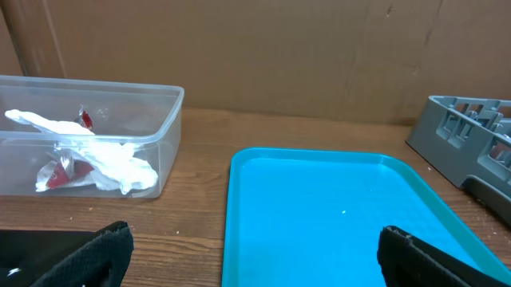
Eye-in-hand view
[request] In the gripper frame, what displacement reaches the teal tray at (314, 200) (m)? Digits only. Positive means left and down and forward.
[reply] [-0.083, 0.158, 0.221]
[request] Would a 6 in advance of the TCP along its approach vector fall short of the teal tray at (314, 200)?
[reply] yep
